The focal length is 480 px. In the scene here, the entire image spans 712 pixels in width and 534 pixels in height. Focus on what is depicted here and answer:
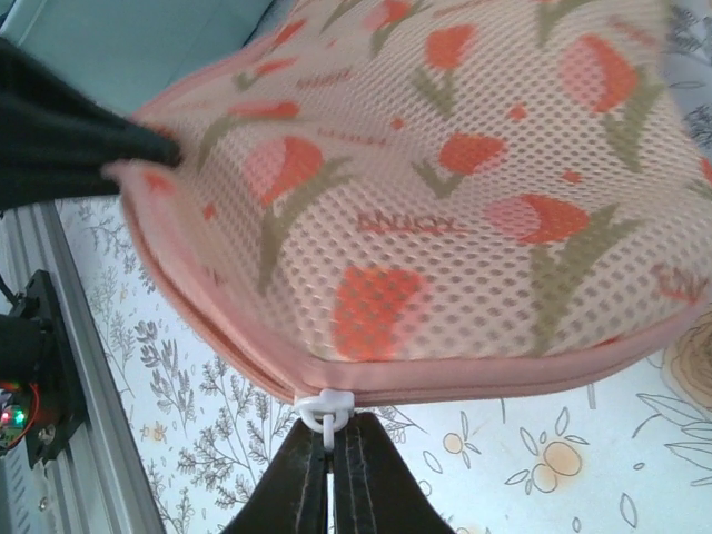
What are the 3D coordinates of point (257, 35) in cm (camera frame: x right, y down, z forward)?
(-8.0, -18.7, 38.1)

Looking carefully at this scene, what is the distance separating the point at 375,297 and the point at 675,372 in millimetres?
132

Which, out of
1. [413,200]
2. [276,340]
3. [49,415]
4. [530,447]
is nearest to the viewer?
[276,340]

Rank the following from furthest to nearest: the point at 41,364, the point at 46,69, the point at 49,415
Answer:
the point at 41,364 > the point at 49,415 > the point at 46,69

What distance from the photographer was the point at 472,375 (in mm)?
89

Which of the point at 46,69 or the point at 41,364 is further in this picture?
the point at 41,364

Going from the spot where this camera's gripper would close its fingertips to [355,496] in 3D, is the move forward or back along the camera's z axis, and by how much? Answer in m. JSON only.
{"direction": "back", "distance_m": 0.031}

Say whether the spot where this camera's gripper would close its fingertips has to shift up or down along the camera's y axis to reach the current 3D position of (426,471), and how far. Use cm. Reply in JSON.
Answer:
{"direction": "down", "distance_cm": 5.2}

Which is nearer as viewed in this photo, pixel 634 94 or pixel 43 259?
pixel 634 94

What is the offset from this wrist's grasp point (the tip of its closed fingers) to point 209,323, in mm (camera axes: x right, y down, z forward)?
(-26, -23, 0)

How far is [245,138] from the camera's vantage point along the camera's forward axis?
0.422ft

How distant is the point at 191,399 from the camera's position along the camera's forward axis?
0.299m

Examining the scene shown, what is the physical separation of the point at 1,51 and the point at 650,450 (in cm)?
24.5

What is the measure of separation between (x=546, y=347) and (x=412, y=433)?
133mm

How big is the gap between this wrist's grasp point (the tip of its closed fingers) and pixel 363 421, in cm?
1.2

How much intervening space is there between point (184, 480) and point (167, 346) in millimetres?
92

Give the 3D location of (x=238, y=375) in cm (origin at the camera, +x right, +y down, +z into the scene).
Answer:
(-7.1, 6.5, 28.2)

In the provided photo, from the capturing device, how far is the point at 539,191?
0.125 metres

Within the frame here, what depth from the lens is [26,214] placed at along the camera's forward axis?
0.559 metres

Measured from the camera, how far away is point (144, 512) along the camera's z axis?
291mm

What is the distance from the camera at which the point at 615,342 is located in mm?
100

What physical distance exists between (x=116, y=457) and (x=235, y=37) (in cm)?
32.8

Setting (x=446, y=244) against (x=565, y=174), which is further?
(x=565, y=174)

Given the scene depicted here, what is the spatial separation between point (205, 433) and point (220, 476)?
0.029 meters

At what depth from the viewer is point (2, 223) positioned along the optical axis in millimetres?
599

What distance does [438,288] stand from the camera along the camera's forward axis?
96 millimetres

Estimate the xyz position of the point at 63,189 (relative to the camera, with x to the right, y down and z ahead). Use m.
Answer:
(-0.083, -0.022, 0.130)
